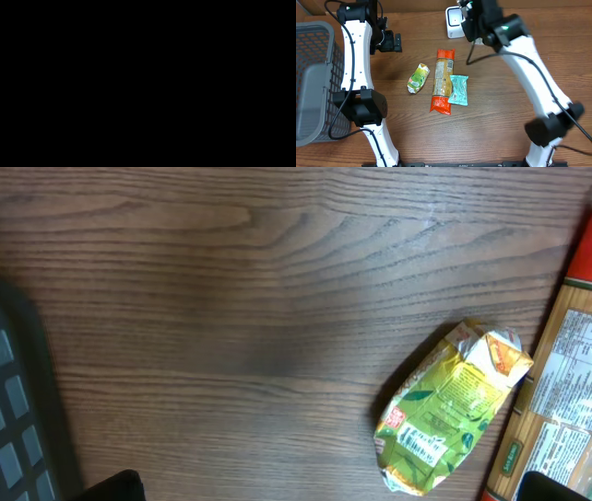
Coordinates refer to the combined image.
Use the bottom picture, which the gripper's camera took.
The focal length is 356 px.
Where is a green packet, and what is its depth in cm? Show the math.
Position in the image: (451, 408)
Opposite edges: (387, 487), (498, 328)
Apparent size = sqrt((498 - 387)**2 + (487 - 328)**2) = 194 px
Actual size ~ 13.8 cm
Distance from the camera = focal length * actual size / apparent size = 356 * 13.8 / 194 = 25.3 cm
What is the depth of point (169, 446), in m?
0.307
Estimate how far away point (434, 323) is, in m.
0.274
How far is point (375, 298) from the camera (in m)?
0.268
